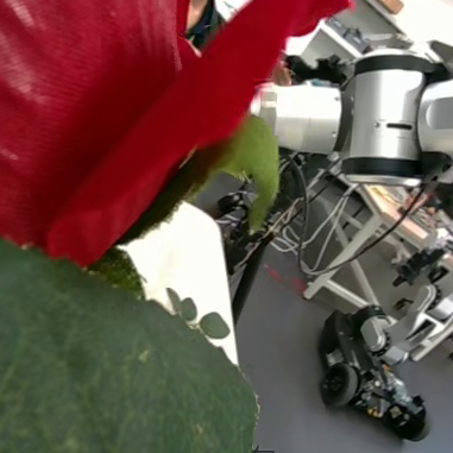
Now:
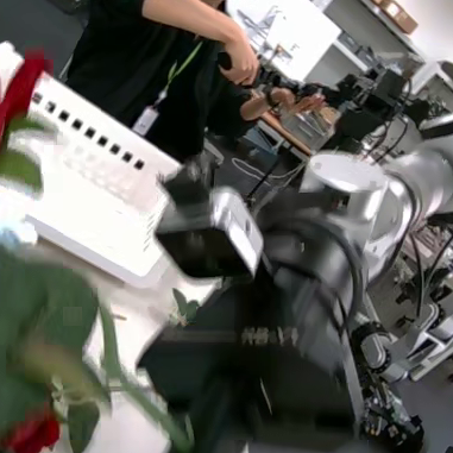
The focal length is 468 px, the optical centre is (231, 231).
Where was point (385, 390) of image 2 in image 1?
[386, 372]
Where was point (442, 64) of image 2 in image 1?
[431, 44]
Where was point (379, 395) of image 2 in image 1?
[381, 378]
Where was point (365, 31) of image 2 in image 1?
[352, 14]
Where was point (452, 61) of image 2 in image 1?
[441, 40]
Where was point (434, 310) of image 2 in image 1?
[431, 291]
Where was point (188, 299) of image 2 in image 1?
[181, 297]
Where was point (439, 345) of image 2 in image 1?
[438, 325]
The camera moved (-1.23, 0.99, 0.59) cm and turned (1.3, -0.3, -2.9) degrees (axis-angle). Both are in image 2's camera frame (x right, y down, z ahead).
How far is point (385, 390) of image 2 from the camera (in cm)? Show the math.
Same point in image 1: (386, 372)
Lens distortion: small
Corrected for the turn = (386, 372) rotated by (-1.3, 0.3, 2.9) degrees = (382, 392)
Parallax in x = 382 - 385 = -3 px, too small to triangulate
Depth by eye: about 232.4 cm
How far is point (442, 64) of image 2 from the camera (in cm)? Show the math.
Same point in image 1: (431, 44)
Lens distortion: small
Corrected for the turn = (431, 44) rotated by (-1.3, 0.3, 2.9) degrees = (441, 66)
Parallax in y = 66 - 64 = 2 px, too small to triangulate
Depth by eye: about 515.5 cm
